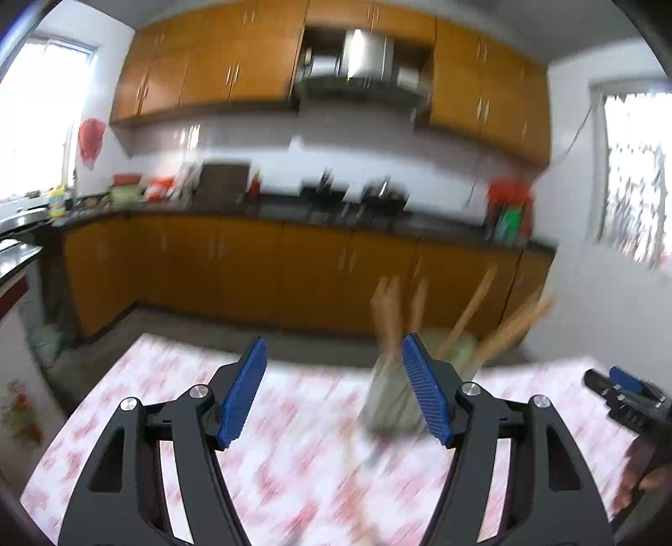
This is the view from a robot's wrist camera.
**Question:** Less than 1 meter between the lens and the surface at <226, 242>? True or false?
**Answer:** false

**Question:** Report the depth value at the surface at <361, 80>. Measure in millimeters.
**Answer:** The surface at <361, 80> sits about 1223 millimeters away.

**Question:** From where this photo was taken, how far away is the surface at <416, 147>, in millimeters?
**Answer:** It's about 1760 millimeters away.

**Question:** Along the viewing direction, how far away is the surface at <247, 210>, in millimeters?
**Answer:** Roughly 1407 millimeters.

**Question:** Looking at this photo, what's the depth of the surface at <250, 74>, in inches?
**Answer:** 48.9 inches.

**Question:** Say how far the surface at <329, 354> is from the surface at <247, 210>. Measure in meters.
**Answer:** About 0.965 meters.

